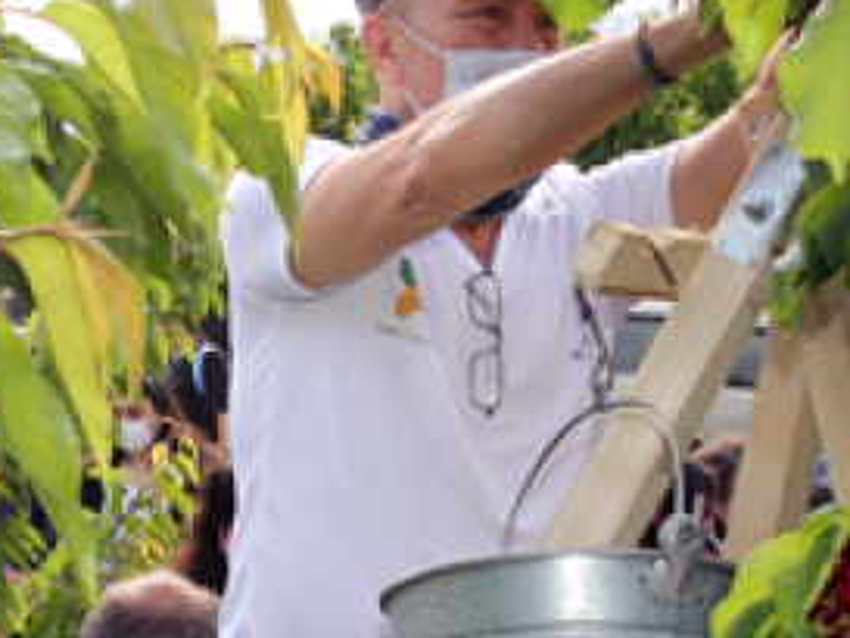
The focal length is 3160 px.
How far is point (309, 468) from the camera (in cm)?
271.8
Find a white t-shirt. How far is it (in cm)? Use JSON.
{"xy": [387, 465], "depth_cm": 271.3}
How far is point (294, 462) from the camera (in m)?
2.724
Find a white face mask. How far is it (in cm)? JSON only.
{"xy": [468, 63], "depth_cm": 284.0}
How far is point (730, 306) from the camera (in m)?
2.339
